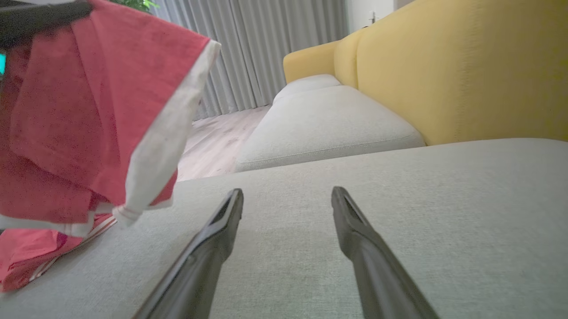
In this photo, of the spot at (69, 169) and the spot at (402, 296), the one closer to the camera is the spot at (402, 296).
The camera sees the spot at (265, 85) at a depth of 3575 millimetres.
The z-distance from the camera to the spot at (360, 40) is 1305 millimetres.
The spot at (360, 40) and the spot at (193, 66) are 1418 millimetres apart.
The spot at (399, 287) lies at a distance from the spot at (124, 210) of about 184 millimetres.
